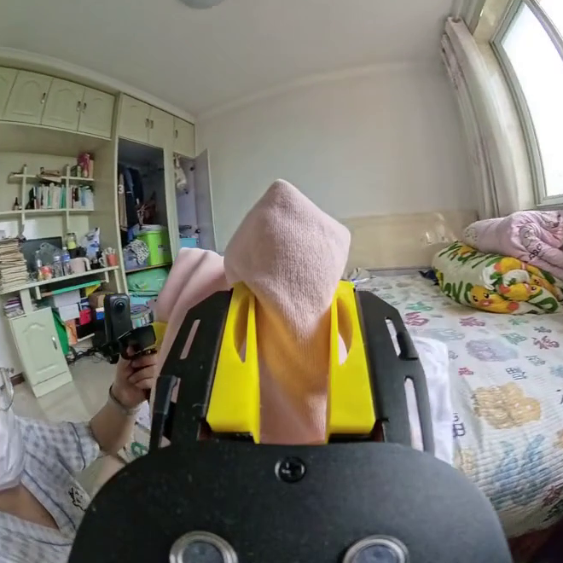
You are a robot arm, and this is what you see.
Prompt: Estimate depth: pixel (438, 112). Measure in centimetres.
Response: 213

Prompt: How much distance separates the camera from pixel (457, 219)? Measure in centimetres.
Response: 235

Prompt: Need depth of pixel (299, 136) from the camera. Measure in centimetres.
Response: 283

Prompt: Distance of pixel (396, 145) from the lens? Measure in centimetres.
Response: 244

